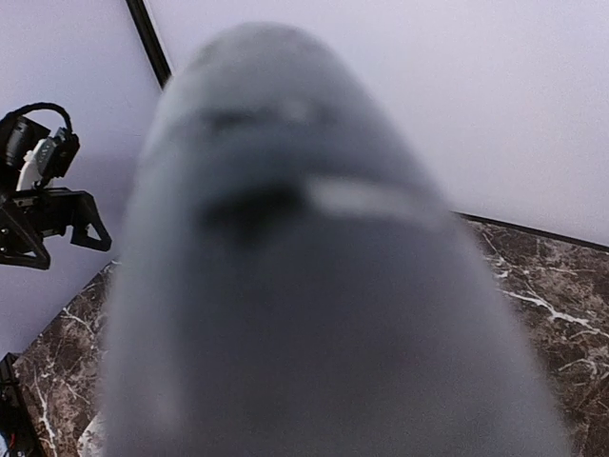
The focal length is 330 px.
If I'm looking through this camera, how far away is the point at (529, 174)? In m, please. 0.409m.
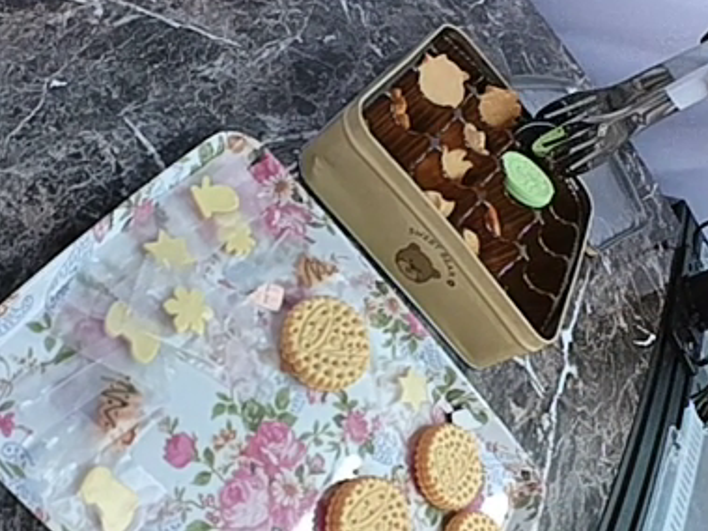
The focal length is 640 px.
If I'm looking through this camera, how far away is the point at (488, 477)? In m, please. 0.370m.
